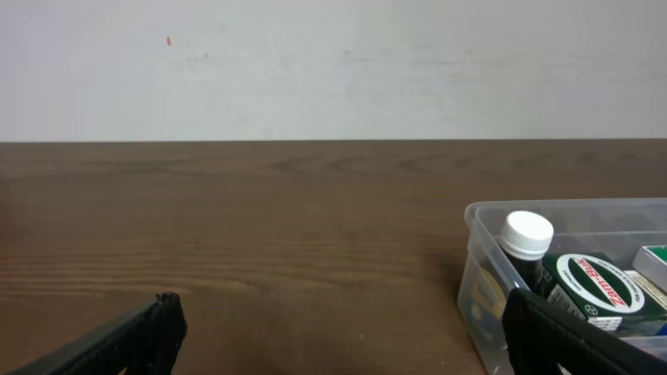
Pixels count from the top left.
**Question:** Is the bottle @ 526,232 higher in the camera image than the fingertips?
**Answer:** Yes.

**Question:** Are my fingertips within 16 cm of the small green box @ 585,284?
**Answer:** no

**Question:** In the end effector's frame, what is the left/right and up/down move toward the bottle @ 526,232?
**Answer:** It's 12.6 cm to the right and 5.2 cm down in the gripper's frame.

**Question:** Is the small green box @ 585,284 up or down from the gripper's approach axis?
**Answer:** Go down.

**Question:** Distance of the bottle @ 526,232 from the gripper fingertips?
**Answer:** It measures 17.9 cm.

